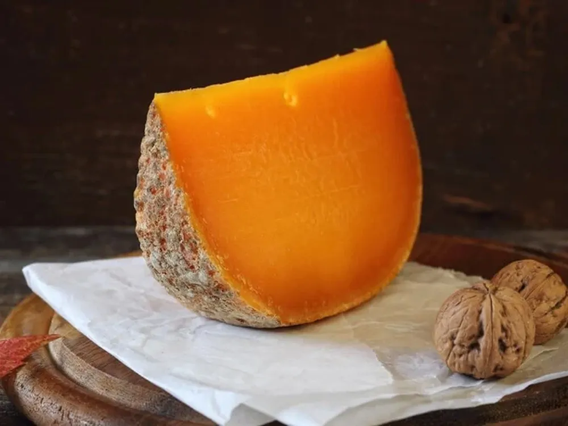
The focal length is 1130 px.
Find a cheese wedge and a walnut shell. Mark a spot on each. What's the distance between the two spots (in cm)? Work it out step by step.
Cheese wedge: pixel (280, 191), depth ~ 47.4 cm
Walnut shell: pixel (484, 331), depth ~ 42.8 cm
Difference in the image plane ~ 9.5 cm
Depth difference = 47.4 - 42.8 = 4.6 cm
Distance = sqrt(difference in the image plane**2 + depth difference**2) = sqrt(9.5**2 + 4.6**2) = 10.6 cm
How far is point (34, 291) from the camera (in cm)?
52.7
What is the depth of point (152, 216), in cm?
46.2
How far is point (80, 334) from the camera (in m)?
0.482
